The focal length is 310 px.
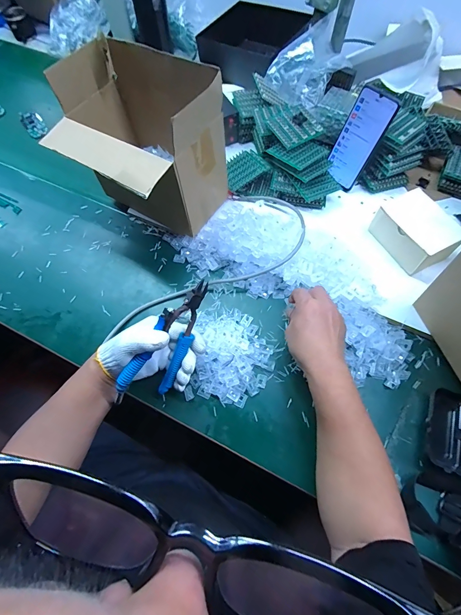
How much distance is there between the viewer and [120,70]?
0.526 metres

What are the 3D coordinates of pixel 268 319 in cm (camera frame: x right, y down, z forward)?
(6.5, 2.0, 54.0)

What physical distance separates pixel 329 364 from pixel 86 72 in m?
0.583

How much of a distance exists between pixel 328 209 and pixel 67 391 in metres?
0.552

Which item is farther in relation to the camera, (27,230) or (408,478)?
(27,230)

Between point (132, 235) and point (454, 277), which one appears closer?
point (454, 277)

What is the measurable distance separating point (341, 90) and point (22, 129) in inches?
29.28

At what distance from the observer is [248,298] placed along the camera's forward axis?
555 mm

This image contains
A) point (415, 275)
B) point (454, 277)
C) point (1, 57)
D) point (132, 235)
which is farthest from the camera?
point (1, 57)

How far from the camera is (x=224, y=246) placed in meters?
0.563

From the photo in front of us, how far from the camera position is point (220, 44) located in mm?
797

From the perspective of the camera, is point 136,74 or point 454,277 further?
point 136,74

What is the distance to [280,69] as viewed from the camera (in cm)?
58.7

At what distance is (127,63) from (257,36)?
1.784 ft

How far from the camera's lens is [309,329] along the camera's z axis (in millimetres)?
426

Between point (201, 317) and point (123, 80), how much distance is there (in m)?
0.437

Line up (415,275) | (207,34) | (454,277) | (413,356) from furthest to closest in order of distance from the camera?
(207,34), (415,275), (413,356), (454,277)

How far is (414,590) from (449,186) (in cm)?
66.0

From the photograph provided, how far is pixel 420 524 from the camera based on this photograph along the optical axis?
16.43 inches

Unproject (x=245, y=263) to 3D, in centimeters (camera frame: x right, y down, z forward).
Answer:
(2.7, -7.8, 55.5)

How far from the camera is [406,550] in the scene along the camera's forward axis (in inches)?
12.99

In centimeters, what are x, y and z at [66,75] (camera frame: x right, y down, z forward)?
(-24.8, -35.2, 47.3)

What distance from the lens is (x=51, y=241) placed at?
61.5 centimetres
